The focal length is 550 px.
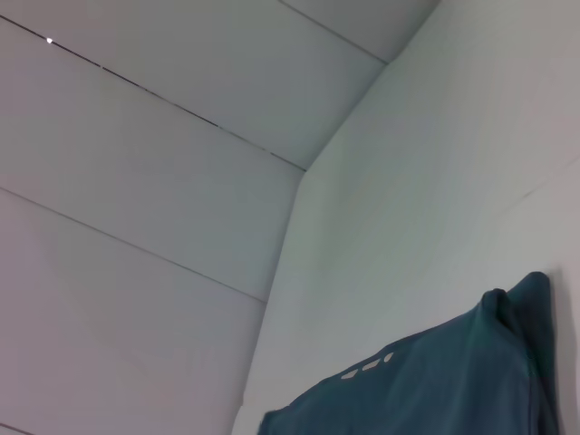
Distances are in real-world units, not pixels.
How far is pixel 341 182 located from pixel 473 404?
2.120 ft

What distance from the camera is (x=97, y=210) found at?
1.085 metres

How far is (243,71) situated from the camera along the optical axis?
1.156 m

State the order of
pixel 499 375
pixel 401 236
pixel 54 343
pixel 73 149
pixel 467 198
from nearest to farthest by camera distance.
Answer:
pixel 499 375 → pixel 467 198 → pixel 401 236 → pixel 54 343 → pixel 73 149

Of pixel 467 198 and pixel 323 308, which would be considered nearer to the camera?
pixel 467 198

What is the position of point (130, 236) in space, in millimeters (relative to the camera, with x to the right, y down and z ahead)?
(-327, 33, 1088)

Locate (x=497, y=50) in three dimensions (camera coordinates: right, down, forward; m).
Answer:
(0.238, -0.200, 0.654)

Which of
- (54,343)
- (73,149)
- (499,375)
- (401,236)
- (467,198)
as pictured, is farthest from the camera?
(73,149)

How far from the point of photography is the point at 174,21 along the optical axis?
1093mm

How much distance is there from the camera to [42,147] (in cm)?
110.3

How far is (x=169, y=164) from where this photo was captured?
3.960 feet

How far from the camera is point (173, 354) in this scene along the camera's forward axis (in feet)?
3.301

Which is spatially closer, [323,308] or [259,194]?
[323,308]

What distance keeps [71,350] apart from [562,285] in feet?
2.652

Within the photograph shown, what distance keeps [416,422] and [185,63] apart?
3.023 feet

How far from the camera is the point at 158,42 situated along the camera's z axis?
1140mm

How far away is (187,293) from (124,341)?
0.151 meters

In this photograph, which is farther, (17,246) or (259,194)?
(259,194)

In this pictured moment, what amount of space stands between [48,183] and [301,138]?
0.546 metres

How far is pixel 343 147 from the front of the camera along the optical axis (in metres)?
1.119

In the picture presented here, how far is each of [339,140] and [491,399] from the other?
0.847 metres

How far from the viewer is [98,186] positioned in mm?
1111

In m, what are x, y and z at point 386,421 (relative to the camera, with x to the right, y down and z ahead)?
(0.085, 0.190, 0.518)
